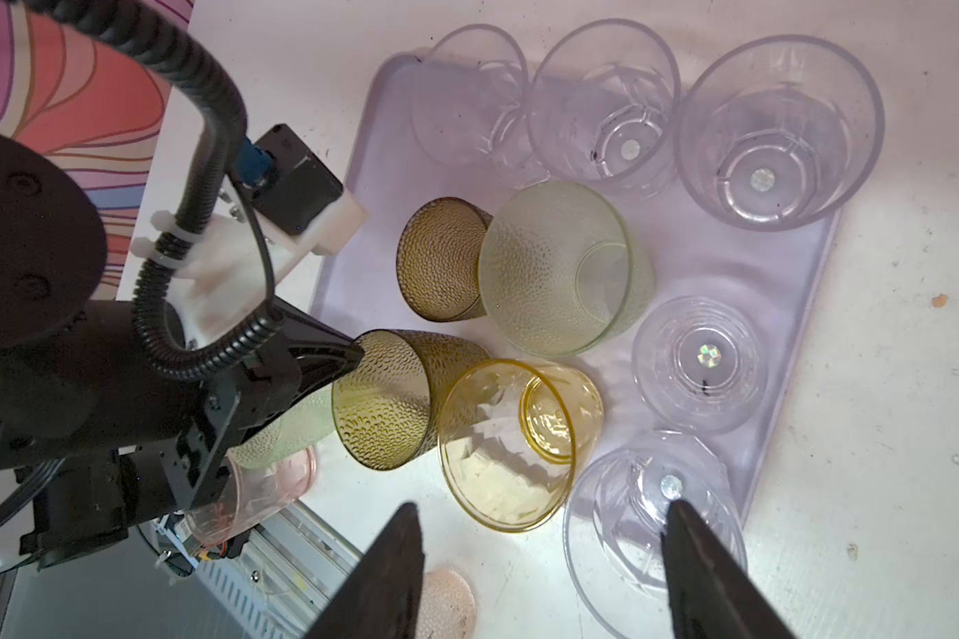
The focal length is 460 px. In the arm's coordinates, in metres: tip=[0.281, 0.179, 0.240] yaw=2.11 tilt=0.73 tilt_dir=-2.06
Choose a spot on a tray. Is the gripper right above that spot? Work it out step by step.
Tray: at (757, 271)
Where the gripper would land: (675, 396)
Offset right in the image ≈ 0.051 m
Offset up in the image ≈ 0.072 m
Image right, in the arm's axes = (cos(yaw), sin(yaw)) = (cos(2.11), sin(2.11)) = (-0.513, 0.858)
Image up, in the arm's axes = (-sin(yaw), cos(yaw)) = (-0.858, -0.513)
Move = offset right × image right + offset up × image up = 0.051 × (-0.513, 0.858) + 0.072 × (-0.858, -0.513) = (-0.088, 0.007) m
Target = tip + move = (0.281, 0.179) + (-0.088, 0.007) = (0.193, 0.186) m
Distance to move = √((-0.088)² + 0.007²) = 0.088 m
Lined up (within 0.02 m)? 0.088 ≥ 0.02, so no
